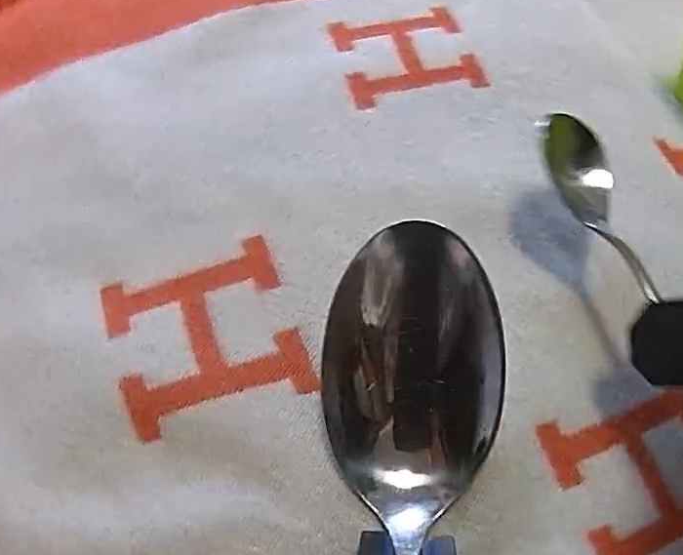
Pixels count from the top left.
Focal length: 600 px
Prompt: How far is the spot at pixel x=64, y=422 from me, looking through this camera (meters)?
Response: 0.111 meters from the camera.

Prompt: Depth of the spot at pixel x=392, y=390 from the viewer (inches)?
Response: It's about 4.3 inches away.

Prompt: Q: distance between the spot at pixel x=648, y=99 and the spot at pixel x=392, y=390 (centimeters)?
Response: 12.1 centimeters

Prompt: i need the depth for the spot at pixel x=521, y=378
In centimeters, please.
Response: Maybe 11.5 centimeters.

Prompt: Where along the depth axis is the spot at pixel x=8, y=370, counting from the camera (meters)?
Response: 0.117 meters or so.

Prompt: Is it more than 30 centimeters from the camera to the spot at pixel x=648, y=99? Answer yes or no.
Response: No.

